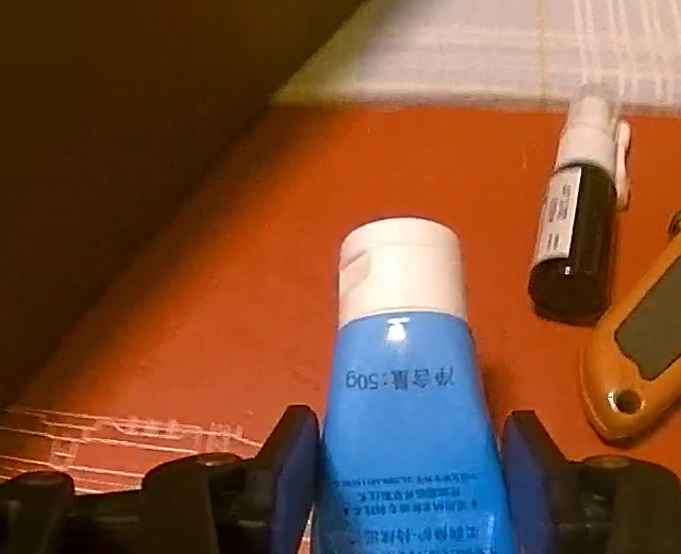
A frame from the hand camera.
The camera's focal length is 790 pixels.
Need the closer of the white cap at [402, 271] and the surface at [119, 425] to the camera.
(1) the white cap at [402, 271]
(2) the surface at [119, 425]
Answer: (1) the white cap at [402, 271]
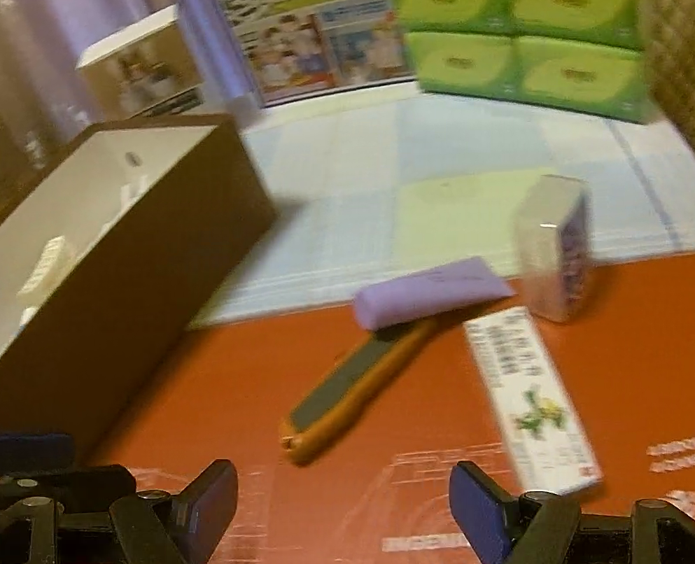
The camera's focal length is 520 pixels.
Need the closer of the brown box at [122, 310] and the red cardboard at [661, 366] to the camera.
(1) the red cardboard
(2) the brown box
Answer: (1) the red cardboard
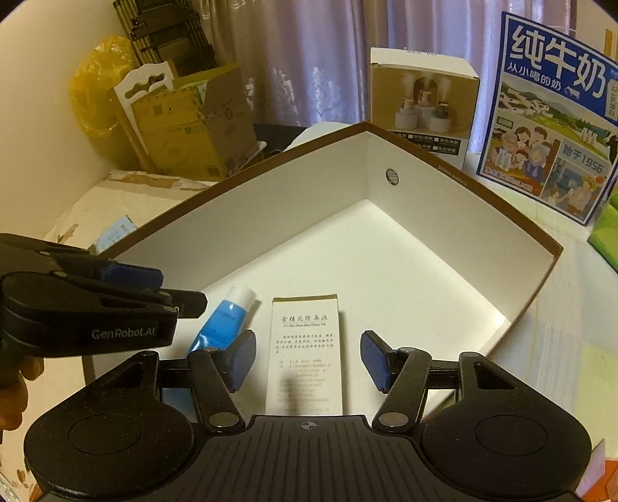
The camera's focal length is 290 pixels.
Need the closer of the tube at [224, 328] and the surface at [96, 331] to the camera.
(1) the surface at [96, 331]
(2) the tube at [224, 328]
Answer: (1) the surface at [96, 331]
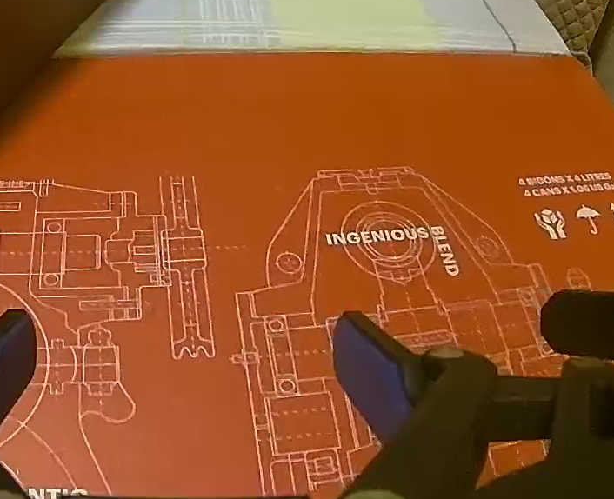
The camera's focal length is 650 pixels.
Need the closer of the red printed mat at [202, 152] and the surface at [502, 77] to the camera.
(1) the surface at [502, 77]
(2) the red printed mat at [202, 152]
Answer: (2) the red printed mat at [202, 152]
